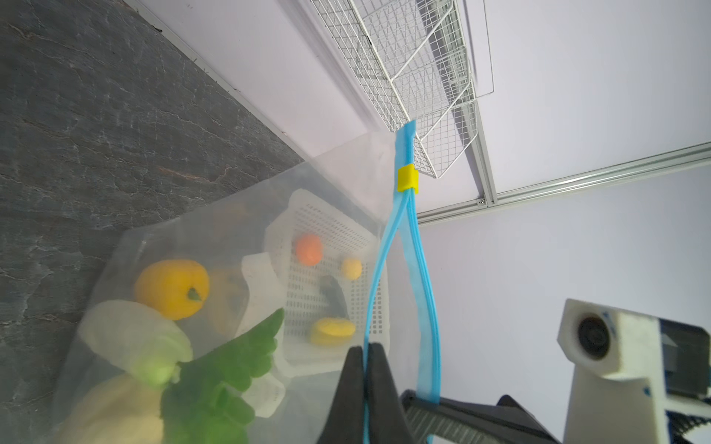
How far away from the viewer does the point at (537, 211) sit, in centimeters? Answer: 77.7 cm
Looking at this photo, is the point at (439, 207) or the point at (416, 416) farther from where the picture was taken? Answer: The point at (439, 207)
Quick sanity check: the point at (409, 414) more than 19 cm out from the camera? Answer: No
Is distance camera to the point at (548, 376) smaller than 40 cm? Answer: No
